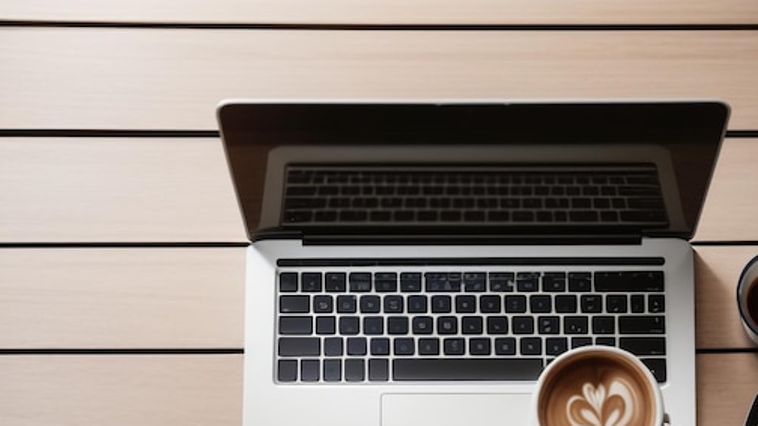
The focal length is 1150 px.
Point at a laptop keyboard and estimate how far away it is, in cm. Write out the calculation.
Position in the image: (460, 322)
Edge pixels: (277, 328), (665, 313)
Size in the image = sqrt((665 - 277)^2 + (328 - 313)^2) = 388 px
Physical size: about 27.1 cm
Distance from the camera = focal length * physical size / size in the image = 1150 * 27.1 / 388 = 80.3 cm
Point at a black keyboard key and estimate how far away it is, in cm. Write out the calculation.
Position in the image: (466, 369)
Edge pixels: (393, 369), (542, 369)
Size in the image = 542 - 393 = 149 px
Physical size: about 10.4 cm
Distance from the camera = focal length * physical size / size in the image = 1150 * 10.4 / 149 = 80.3 cm
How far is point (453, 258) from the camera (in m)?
0.806
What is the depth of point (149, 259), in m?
0.829
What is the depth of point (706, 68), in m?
0.846
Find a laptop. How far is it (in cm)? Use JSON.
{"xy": [457, 304], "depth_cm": 80.2}
